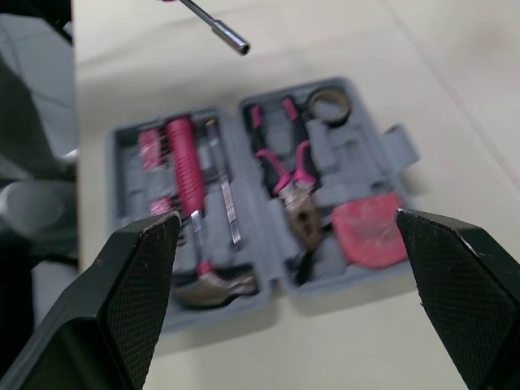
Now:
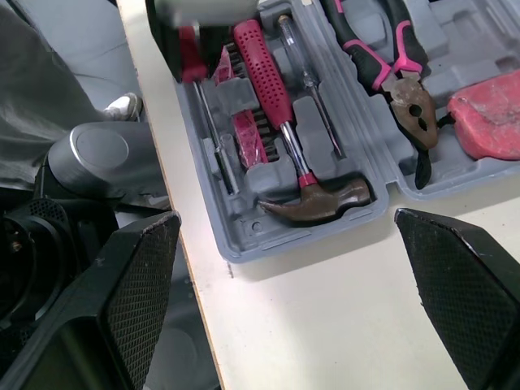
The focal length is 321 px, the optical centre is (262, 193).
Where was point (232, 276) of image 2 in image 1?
hidden
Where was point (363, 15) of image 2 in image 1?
[276, 130]
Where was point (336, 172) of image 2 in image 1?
[231, 263]
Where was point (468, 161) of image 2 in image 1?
[342, 265]
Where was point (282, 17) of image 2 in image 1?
[210, 121]
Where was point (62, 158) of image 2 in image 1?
out of view
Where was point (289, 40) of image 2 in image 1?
[213, 141]
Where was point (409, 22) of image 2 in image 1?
[308, 142]
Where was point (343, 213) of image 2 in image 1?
[231, 301]
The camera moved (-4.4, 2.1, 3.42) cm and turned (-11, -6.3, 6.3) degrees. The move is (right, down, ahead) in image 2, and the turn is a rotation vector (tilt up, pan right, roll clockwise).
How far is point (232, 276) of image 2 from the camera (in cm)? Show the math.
Same point in image 1: hidden, so can't triangulate
Depth ≈ 22.5 cm
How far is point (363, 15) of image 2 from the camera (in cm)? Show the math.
Same point in image 1: (276, 130)
Lens distortion: small
Without the rotation = (276, 130) rotated by (11, 6.3, -6.3) degrees = (303, 58)
Disparity in x = 303 − 363 = -60 px
Pixels from centre = 303 − 262 = 41 px
Depth = (focal length × move right − pixels from centre × move ahead) ÷ disparity = (321 × (-4.4) − 41 × 3.42) ÷ (-60) = (-1412.4 − 140.22) ÷ (-60) = -1552.62 ÷ (-60) = 25.9 cm
